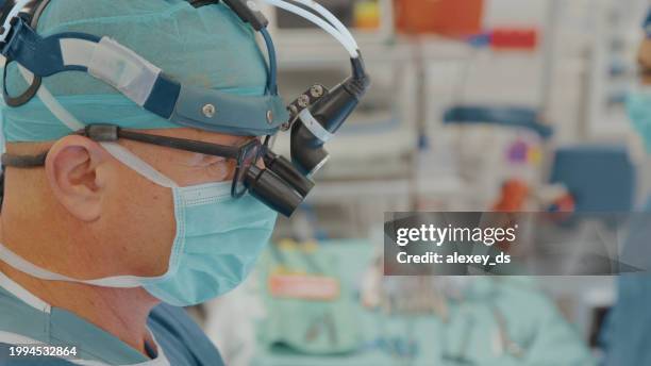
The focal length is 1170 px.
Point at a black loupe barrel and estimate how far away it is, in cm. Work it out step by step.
Location: (272, 190)
Edge pixels: (247, 172), (296, 208)
Apparent span = √((296 − 247)² + (208 − 172)²) = 61 px
Actual span ≈ 4.6 cm
Distance = focal length × actual span ÷ apparent span = 1170 × 4.6 ÷ 61 = 88.2 cm
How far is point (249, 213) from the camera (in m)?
0.93
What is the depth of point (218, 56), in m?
0.86
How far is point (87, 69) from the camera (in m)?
0.83
